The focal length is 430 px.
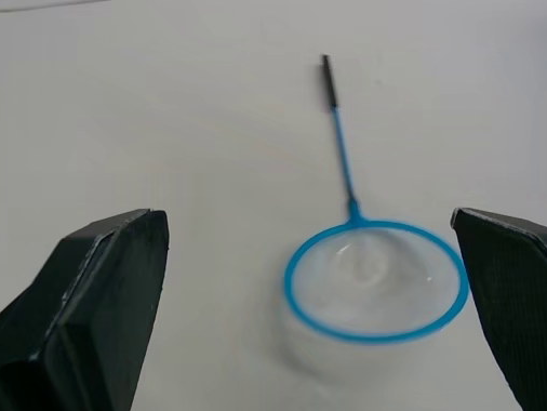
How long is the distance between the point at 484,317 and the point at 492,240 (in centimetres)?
1.7

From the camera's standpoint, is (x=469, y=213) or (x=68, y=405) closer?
(x=68, y=405)

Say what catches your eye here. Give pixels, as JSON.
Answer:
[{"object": "net", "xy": [375, 277]}]

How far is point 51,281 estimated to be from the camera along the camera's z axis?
6.2cm

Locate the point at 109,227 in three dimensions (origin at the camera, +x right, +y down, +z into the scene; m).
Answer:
(-0.028, 0.004, 0.073)

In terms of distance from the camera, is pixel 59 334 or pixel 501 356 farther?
pixel 501 356

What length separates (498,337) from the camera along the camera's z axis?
80mm

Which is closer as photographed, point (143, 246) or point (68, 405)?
point (68, 405)

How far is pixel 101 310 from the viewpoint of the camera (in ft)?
0.210

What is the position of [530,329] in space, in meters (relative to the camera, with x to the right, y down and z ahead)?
(0.044, 0.021, 0.070)

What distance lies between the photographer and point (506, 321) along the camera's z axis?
7.7 cm

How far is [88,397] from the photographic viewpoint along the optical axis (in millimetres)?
63

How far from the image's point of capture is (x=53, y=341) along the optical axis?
5.6 cm

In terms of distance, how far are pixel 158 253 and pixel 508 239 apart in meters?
0.071

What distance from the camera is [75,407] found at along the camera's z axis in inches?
2.36

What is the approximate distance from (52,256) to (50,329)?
1.5 cm

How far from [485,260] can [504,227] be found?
10mm

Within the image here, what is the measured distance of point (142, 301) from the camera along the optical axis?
0.082 m
